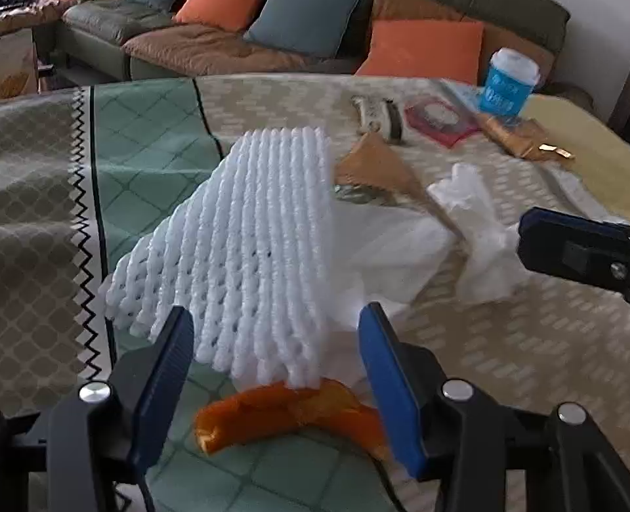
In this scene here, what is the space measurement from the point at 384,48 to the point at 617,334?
48.97 inches

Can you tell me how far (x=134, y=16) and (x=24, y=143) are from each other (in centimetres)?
168.4

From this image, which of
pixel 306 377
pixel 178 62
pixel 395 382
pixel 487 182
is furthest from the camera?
pixel 178 62

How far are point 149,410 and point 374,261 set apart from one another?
0.10 m

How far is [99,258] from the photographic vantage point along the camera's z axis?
6.39 inches

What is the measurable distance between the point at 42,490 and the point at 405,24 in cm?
143.0

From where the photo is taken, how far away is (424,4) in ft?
3.90

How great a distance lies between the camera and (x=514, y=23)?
1.10m

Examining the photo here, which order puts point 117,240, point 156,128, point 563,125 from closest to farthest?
point 117,240 → point 156,128 → point 563,125

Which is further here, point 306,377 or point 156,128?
point 156,128

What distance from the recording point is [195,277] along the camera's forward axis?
5.68 inches

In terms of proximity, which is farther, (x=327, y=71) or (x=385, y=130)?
(x=327, y=71)

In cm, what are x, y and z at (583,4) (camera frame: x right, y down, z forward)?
(105.8, -90.2, 105.5)

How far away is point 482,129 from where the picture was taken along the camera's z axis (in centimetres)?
36.2

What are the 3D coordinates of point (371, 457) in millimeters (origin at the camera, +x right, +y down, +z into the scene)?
(21, 74, 135)

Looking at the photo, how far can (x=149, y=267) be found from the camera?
147 mm

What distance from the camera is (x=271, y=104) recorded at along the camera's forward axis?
0.29 m

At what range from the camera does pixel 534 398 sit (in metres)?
0.17

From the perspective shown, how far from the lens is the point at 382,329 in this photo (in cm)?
10.4

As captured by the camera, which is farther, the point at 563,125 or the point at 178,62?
the point at 178,62

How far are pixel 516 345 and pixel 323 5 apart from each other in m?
1.42

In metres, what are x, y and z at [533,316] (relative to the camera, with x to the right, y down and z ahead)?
(0.123, 0.037, 0.202)

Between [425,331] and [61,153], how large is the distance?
228 millimetres
